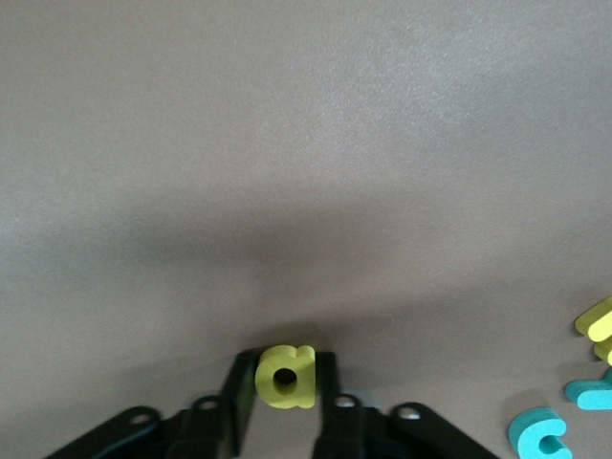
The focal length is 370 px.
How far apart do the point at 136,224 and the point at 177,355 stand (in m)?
0.057

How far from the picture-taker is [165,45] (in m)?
0.133

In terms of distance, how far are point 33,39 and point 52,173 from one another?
48 mm

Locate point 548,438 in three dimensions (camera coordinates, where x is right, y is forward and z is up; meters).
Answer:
(0.104, 0.159, -0.089)

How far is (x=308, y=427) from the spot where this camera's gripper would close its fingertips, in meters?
0.025

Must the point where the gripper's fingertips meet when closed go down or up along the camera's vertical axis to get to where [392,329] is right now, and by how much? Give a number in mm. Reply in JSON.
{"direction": "up", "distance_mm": 23}

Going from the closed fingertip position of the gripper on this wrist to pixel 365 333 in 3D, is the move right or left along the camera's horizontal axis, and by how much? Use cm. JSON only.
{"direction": "right", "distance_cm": 3.4}

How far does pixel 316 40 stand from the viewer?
13.2 cm

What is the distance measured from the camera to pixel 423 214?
14.3 centimetres

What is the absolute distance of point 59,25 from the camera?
0.434 feet

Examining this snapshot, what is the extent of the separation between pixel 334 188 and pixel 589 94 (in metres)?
0.100

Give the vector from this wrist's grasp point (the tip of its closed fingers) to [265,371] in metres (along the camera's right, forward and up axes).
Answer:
(-0.007, -0.016, 0.007)

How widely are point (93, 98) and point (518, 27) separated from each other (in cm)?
15.7

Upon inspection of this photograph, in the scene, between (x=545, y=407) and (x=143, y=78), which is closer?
(x=143, y=78)

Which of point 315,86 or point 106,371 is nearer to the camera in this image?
point 315,86

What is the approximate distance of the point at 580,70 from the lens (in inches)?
5.25

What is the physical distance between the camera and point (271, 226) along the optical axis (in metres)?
0.145

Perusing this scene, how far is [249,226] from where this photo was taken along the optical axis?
0.145 m

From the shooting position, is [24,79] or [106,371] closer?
[24,79]

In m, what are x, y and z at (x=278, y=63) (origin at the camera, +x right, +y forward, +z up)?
(-0.011, 0.134, 0.062)

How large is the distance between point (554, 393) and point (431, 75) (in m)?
0.142

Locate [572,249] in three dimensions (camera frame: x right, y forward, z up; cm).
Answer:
(10.4, 14.5, -0.6)

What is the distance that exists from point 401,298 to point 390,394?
4.3 cm

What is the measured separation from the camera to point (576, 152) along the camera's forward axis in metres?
0.139

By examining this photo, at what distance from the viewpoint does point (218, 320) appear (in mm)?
152
